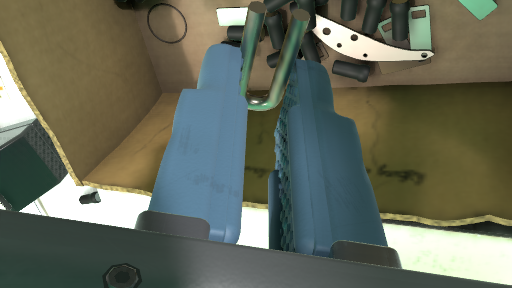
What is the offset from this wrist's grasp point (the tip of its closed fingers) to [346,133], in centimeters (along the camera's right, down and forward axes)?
(2.1, 1.4, -3.7)

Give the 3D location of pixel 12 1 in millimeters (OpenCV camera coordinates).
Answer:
(-114, -67, 226)

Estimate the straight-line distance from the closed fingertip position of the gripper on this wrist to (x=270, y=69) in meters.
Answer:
0.17

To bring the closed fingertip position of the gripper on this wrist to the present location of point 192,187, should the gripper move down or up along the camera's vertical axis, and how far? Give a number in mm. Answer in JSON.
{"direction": "down", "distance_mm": 25}

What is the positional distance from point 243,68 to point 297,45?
0.02 m

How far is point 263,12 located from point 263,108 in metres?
0.04

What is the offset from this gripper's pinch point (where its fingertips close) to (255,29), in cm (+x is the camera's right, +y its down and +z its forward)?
(-0.1, -1.5, -2.1)

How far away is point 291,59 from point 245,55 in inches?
0.53

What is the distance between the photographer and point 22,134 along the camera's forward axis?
1.277ft

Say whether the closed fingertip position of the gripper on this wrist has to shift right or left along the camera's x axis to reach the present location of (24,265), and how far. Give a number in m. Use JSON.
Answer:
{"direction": "left", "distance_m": 0.030}

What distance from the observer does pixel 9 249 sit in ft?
0.20

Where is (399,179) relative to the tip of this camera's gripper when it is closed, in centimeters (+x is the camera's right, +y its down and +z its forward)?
(7.1, 3.4, 8.8)

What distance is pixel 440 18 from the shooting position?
27.3 cm

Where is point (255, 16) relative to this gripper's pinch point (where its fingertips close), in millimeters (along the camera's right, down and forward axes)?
(-1, -17, -25)

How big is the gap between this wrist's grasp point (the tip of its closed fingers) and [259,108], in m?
0.009

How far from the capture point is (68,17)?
0.851ft

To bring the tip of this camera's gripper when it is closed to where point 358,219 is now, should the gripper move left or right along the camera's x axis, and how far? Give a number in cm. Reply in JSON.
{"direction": "right", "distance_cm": 1.8}

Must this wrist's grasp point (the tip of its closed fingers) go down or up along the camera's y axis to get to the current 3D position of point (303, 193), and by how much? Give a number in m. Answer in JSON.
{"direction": "down", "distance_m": 0.027}

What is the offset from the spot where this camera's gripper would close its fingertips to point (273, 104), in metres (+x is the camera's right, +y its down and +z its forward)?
(0.005, 0.004, 0.006)

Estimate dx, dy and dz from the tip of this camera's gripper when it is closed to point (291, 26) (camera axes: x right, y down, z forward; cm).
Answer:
(0.9, -1.5, -2.1)
